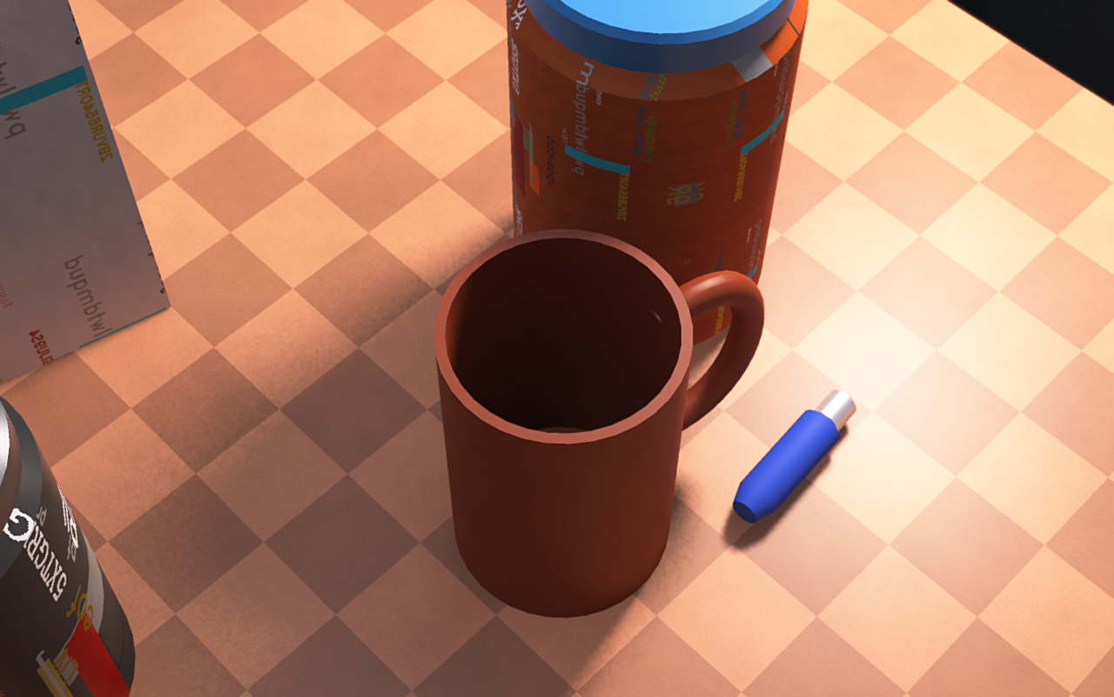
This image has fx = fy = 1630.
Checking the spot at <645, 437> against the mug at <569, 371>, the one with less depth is the spot at <645, 437>.
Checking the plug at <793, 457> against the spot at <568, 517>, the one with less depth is the spot at <568, 517>.
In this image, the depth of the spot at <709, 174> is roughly forty-seven centimetres.
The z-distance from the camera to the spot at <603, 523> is forty-five centimetres.
